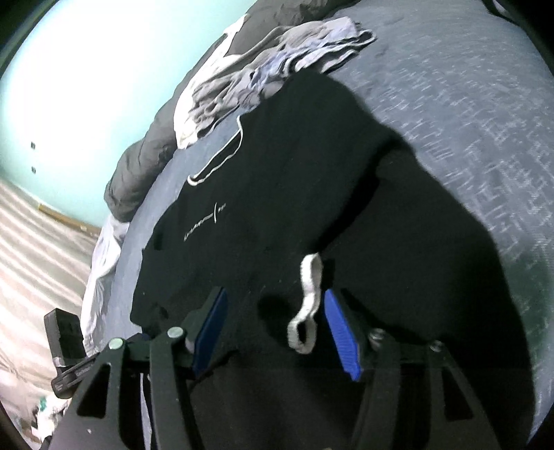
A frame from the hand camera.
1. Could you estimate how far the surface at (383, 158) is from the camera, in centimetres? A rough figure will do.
around 11 cm
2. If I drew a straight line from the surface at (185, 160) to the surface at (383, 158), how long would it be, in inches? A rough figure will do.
around 24 in
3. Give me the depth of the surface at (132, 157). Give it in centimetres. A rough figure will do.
around 86 cm
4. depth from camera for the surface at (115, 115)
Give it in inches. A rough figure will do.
around 33 in
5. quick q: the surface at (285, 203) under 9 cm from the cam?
no
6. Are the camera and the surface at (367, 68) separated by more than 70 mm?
yes
